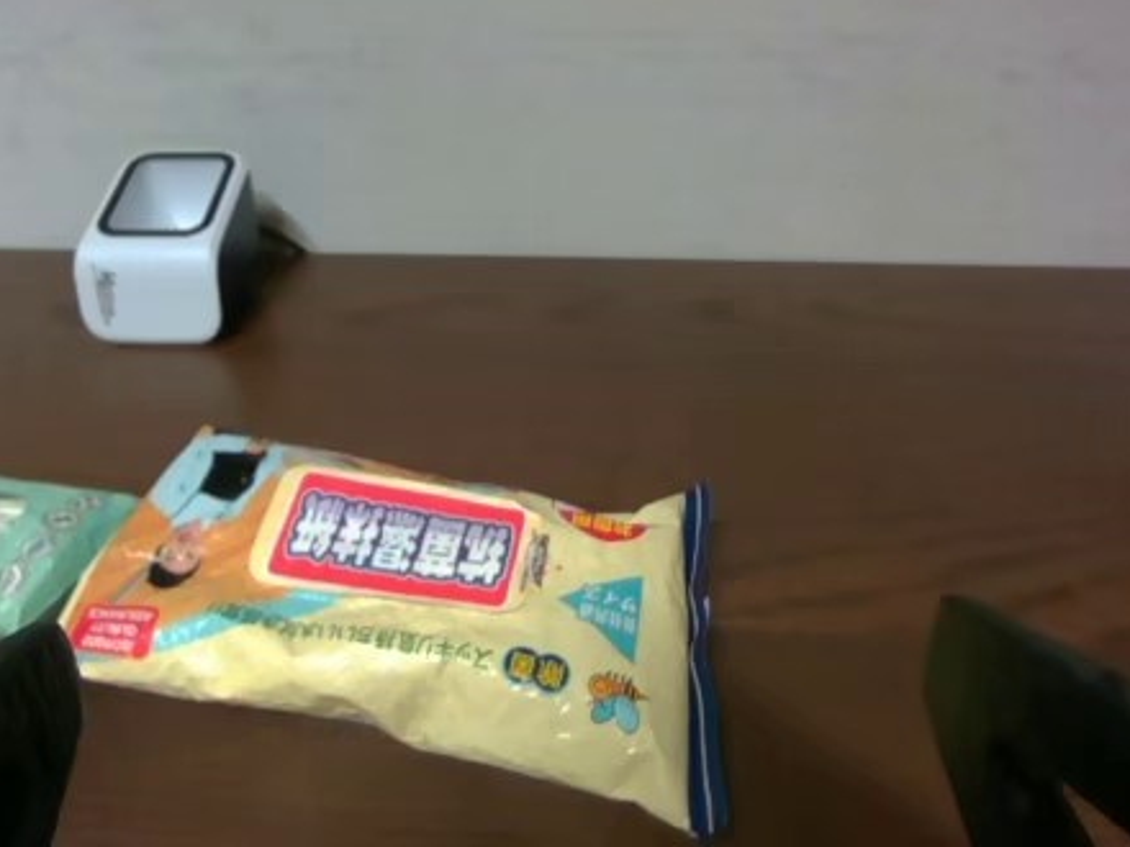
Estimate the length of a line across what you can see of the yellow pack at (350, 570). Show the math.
True size ≈ 19.8 cm
Endpoints: (135, 516), (705, 661)
Apparent size = sqrt((705 - 135)^2 + (661 - 516)^2) = 588 px
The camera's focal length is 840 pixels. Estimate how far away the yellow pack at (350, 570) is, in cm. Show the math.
Distance = focal length * true size / apparent size = 840 * 19.8 / 588 = 28.3 cm
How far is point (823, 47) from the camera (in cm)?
51.0
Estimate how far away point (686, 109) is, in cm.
53.6
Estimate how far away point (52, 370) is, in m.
0.48
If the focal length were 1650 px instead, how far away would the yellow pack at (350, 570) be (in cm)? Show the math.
Distance = focal length * true size / apparent size = 1650 * 19.8 / 588 = 55.6 cm
